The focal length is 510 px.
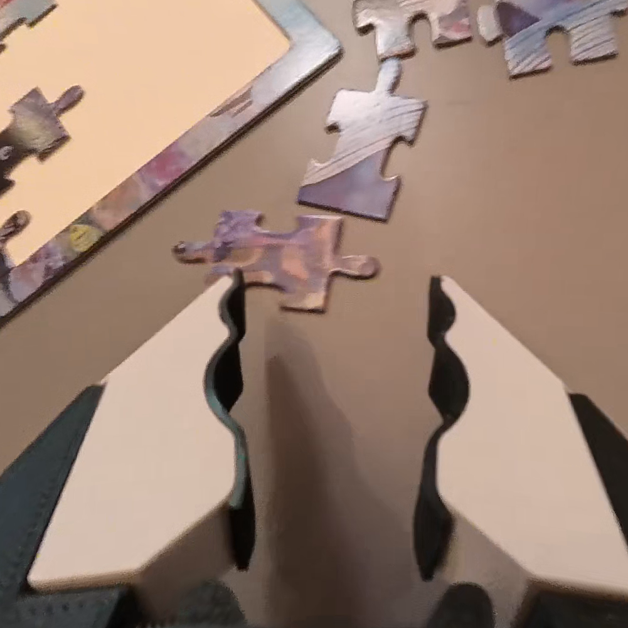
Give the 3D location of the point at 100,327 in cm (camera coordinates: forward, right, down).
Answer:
(19.1, -7.8, 0.5)

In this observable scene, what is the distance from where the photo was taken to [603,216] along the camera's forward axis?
151 mm

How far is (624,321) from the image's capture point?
0.142 m

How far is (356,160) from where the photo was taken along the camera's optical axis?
17.9 cm

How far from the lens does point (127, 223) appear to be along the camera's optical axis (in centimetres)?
20.1

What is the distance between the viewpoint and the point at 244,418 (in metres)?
0.166

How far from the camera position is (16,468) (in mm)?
78

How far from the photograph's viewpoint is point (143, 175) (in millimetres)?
202

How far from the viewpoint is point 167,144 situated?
20.4 cm

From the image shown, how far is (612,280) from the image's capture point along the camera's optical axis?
0.478ft
